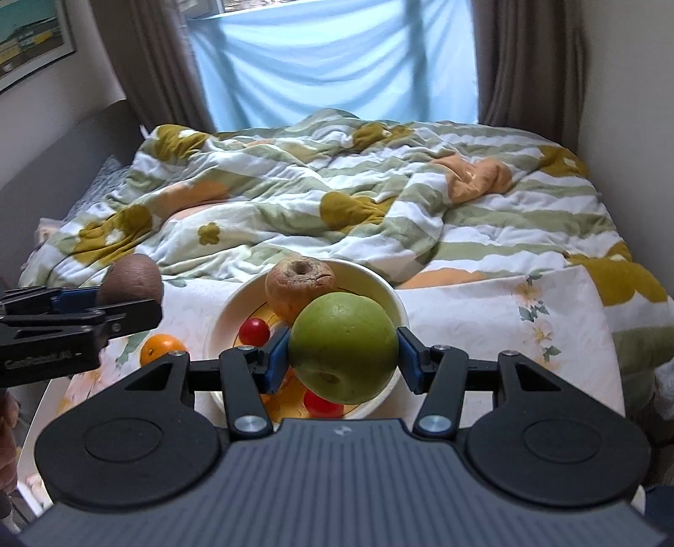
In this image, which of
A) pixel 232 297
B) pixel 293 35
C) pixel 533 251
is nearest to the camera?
pixel 232 297

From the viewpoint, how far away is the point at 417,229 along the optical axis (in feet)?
2.027

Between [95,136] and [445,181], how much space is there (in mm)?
1531

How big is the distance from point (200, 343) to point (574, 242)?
29.51 inches

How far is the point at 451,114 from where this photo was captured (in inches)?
50.68

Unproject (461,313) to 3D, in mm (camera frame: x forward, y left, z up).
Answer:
(309, -127, -56)

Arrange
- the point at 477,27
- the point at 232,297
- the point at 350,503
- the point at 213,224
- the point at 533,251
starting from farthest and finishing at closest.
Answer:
the point at 477,27 > the point at 213,224 > the point at 533,251 > the point at 232,297 > the point at 350,503

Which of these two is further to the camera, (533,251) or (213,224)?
(213,224)

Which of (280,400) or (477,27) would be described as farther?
(477,27)

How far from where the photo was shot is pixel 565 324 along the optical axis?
0.265m

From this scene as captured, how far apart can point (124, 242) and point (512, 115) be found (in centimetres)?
153.3

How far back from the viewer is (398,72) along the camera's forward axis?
3.937 ft

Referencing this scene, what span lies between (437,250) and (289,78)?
3.792 feet

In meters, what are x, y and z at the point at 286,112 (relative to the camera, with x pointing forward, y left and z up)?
(1.415, 0.270, 0.730)

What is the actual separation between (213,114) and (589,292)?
65.99 inches

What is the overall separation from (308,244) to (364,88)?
3.124 feet

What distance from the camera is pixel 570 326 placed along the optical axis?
26.1 centimetres

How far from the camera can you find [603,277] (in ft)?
1.298

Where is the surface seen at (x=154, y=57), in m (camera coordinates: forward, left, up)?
(1.043, 0.872, 0.951)

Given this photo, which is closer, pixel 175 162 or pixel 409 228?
pixel 409 228

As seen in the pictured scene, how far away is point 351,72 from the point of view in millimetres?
1236

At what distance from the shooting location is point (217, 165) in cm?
86.6

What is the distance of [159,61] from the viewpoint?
106.3 centimetres
